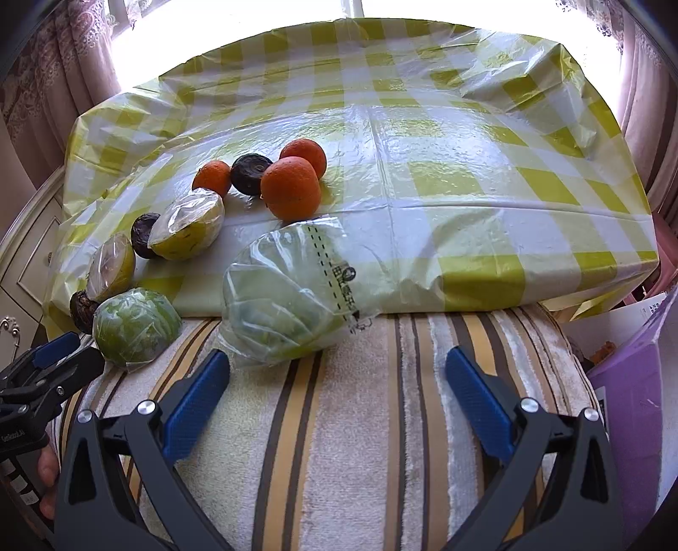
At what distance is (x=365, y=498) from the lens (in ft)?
0.207

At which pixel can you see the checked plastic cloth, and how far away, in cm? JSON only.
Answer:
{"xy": [424, 148], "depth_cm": 22.3}

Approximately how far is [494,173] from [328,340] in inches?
8.27

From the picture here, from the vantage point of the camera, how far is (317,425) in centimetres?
8.4

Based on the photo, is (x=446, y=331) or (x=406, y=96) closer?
(x=446, y=331)

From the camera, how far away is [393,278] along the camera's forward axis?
5.58 inches

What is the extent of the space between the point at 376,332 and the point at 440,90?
1.515 feet

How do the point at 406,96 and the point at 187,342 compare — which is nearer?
the point at 187,342

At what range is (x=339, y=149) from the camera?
23.7 centimetres

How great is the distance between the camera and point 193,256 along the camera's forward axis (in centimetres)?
17.6

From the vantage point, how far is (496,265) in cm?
13.7

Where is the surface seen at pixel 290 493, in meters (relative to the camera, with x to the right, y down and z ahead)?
(-0.016, 0.072, 0.064)

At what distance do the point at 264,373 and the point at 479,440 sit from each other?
0.090 meters

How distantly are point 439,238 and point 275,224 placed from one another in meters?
0.113

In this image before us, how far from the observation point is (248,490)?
64 mm

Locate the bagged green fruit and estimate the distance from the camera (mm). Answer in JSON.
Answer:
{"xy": [284, 301], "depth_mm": 103}

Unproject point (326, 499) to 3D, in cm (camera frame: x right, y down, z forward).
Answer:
(-0.4, 7.2, 6.3)

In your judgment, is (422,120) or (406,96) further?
(406,96)

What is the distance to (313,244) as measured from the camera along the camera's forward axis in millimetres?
110
